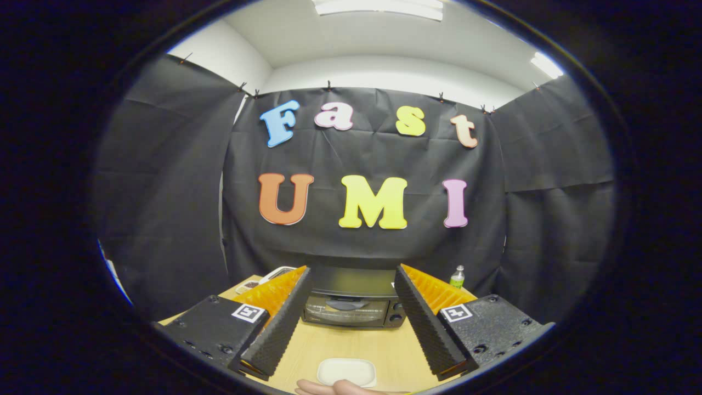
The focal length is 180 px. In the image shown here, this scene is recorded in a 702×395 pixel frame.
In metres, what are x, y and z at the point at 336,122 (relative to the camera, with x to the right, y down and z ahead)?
(-0.111, -0.558, 0.958)

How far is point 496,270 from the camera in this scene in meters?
0.830

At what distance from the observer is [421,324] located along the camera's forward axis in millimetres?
74

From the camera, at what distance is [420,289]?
0.329 feet

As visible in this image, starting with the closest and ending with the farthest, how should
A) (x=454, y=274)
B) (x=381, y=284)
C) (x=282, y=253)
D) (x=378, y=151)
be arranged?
(x=381, y=284), (x=454, y=274), (x=282, y=253), (x=378, y=151)

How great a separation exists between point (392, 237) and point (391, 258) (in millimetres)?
120

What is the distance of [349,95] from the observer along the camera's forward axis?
981mm

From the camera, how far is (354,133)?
0.951 meters

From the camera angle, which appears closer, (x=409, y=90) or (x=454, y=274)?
(x=454, y=274)

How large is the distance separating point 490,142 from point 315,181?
3.990 ft

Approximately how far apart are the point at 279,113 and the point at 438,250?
1357 mm

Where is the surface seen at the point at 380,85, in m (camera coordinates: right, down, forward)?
(0.183, -0.971, 1.001)

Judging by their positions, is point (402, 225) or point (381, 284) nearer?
point (381, 284)

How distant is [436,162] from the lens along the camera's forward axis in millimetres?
929

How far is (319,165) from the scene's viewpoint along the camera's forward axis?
3.066ft

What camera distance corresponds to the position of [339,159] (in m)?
0.940

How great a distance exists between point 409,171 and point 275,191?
2.426 ft

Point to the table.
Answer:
(351,343)
